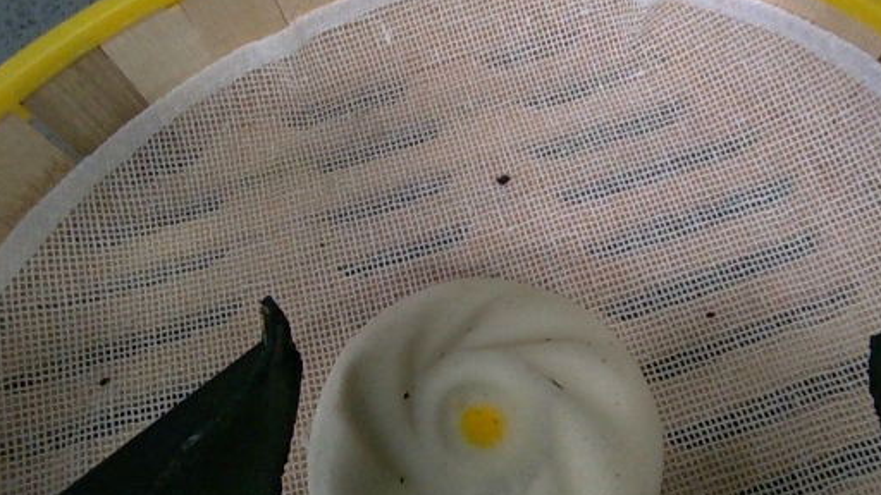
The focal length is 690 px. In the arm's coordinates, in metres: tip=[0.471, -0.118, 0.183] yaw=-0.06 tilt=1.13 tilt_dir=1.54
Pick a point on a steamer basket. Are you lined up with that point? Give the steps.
Steamer basket: pixel (628, 174)
Going straight down, the gripper lands at: (575, 359)
Gap right in the picture: about 0.015 m
Gap up in the picture: about 0.053 m
Picture right, in the arm's axes = (cos(yaw), sin(yaw)) = (cos(-0.06), sin(-0.06)) = (0.998, -0.060)
Picture up, in the arm's axes = (-sin(yaw), cos(yaw)) = (0.060, 0.998)
Move = gap right * picture right + gap up * picture up = 0.015 * (0.998, -0.060) + 0.053 * (0.060, 0.998) = (0.018, 0.052) m
Goal = tip + move = (0.471, -0.118) + (0.018, 0.052) = (0.489, -0.066) m
Length of the move = sqrt(0.018^2 + 0.052^2) = 0.055 m
Lined up (within 0.02 m)? 0.055 >= 0.02, so no
